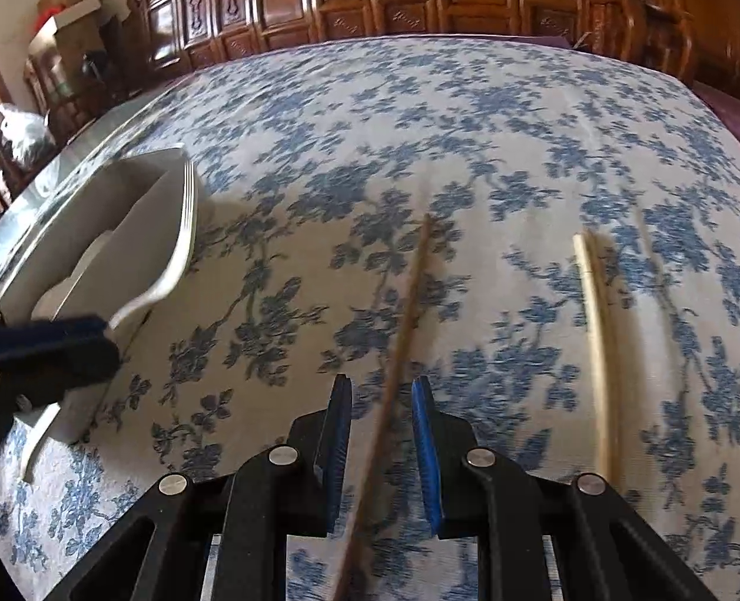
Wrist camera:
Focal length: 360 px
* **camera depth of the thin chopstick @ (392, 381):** 14.7 cm.
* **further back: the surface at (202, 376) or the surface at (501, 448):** The surface at (202, 376).
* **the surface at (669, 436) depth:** 10.4 cm.
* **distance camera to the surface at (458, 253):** 18.3 cm.
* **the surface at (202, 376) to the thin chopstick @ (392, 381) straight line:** 9.3 cm.
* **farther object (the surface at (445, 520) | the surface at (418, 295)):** The surface at (418, 295).
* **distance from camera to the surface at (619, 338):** 13.7 cm.
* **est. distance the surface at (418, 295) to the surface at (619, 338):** 9.9 cm.
